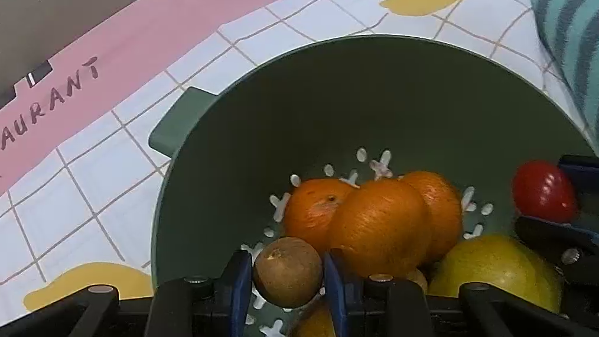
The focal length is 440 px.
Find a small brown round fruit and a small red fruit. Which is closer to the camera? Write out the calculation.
Small brown round fruit: at (289, 271), depth ≈ 13.5 cm
Small red fruit: at (541, 188), depth ≈ 16.5 cm
Depths: 13.5 < 16.5
Answer: small brown round fruit
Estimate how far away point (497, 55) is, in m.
0.273
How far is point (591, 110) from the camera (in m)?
0.239
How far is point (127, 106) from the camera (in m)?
0.292
